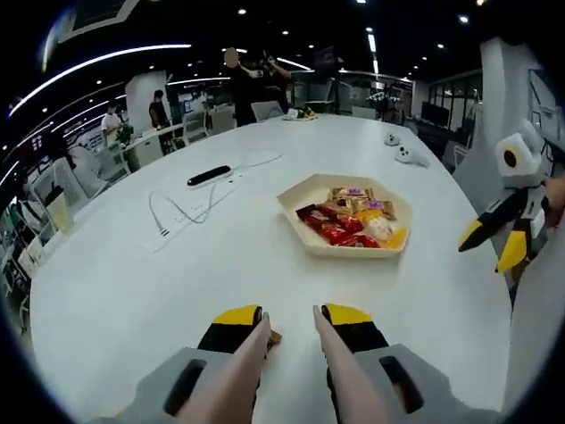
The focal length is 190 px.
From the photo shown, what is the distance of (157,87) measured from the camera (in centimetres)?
341.3

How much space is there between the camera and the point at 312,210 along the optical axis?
0.28 m

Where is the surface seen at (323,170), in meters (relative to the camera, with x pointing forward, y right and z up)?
(0.451, 0.101, 0.101)

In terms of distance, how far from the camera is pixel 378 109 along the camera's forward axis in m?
4.03

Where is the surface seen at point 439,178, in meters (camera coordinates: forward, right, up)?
(0.428, 0.483, 0.110)

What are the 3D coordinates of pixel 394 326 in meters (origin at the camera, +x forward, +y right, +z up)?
(0.139, 0.111, -0.114)

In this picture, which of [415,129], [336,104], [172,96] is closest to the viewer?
[336,104]

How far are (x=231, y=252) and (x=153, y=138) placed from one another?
266.1 cm

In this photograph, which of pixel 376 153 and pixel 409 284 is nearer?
pixel 409 284

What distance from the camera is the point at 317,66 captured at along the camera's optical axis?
1.75m

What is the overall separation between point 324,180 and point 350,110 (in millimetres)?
5280

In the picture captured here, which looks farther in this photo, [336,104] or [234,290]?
[336,104]

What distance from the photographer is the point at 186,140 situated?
2.37 metres

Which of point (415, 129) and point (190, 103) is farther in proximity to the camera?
point (190, 103)

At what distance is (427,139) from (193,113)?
351.3cm

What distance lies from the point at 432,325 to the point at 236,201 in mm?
361

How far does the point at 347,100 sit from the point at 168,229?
5.57 m

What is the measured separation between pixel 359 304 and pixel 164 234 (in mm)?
309

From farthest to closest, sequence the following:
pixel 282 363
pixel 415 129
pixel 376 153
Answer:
pixel 415 129 → pixel 376 153 → pixel 282 363

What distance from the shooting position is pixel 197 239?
0.26 m

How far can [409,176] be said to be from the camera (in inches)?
16.89

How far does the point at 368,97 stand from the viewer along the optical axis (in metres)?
4.11

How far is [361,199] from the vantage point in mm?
294
